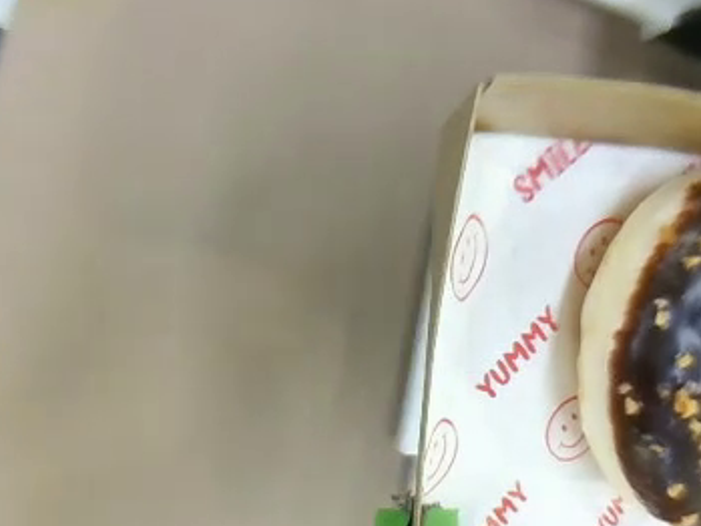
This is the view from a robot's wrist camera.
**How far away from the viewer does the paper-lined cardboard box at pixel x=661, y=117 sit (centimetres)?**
That's 14.8 centimetres.

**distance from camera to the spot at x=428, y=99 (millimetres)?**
408 millimetres from the camera.

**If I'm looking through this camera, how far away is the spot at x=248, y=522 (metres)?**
The spot at x=248, y=522 sits about 0.391 metres away.

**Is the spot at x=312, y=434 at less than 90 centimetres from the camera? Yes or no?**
yes

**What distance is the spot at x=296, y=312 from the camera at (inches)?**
It's roughly 15.5 inches from the lens.

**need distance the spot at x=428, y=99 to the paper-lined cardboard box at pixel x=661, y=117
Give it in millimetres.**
It's about 269 millimetres.

